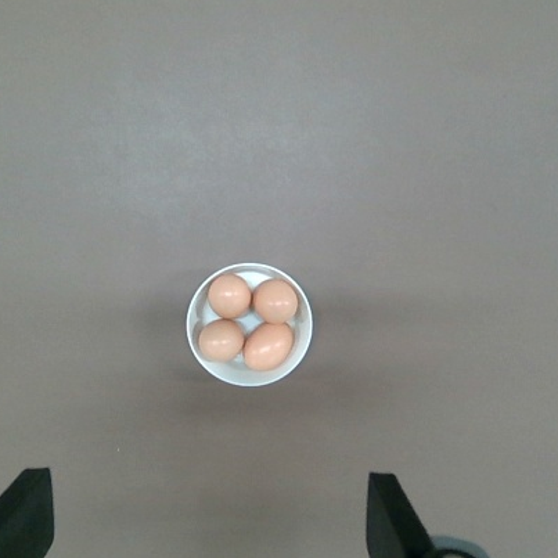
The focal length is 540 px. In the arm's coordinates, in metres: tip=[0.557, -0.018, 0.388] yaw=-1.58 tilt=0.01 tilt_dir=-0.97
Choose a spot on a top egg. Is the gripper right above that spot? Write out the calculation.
Top egg: pixel (229, 294)
Spot straight below the gripper: (231, 312)
Error right in the picture ≈ -0.001 m
Error up in the picture ≈ 0.018 m
Picture right, in the arm's axes = (cos(yaw), sin(yaw)) = (cos(-1.58), sin(-1.58)) = (-0.009, -1.000)
Picture up, in the arm's axes = (-sin(yaw), cos(yaw)) = (1.000, -0.009)
Move = error right · picture right + error up · picture up = -0.001 · (-0.009, -1.000) + 0.018 · (1.000, -0.009) = (0.018, 0.001) m
Goal = tip + move = (0.557, -0.018) + (0.018, 0.001) = (0.575, -0.017) m
Length of the move = √(0.018² + 0.001²) = 0.018 m
Lined up (within 0.02 m)? 0.018 < 0.02, so yes
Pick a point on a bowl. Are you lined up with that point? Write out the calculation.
Bowl: pixel (233, 373)
Spot straight below the gripper: (231, 312)
Error right in the picture ≈ 0.002 m
Error up in the picture ≈ -0.061 m
Picture right, in the arm's axes = (cos(yaw), sin(yaw)) = (cos(-1.58), sin(-1.58)) = (-0.009, -1.000)
Picture up, in the arm's axes = (-sin(yaw), cos(yaw)) = (1.000, -0.009)
Move = error right · picture right + error up · picture up = 0.002 · (-0.009, -1.000) + (-0.061) · (1.000, -0.009) = (-0.061, -0.001) m
Goal = tip + move = (0.557, -0.018) + (-0.061, -0.001) = (0.496, -0.019) m
Length of the move = √((-0.061)² + (-0.001)²) = 0.061 m
Lined up (within 0.02 m)? 0.061 ≥ 0.02, so no
